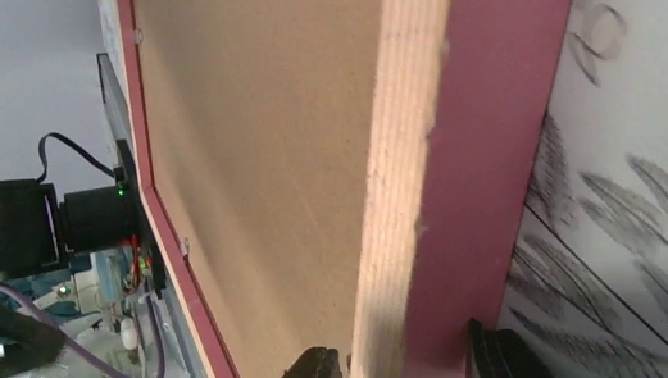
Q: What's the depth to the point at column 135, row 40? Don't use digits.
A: Fifteen inches.
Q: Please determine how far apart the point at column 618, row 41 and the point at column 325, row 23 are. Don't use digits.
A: Three inches.
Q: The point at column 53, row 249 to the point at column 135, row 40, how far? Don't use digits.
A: Ten inches.
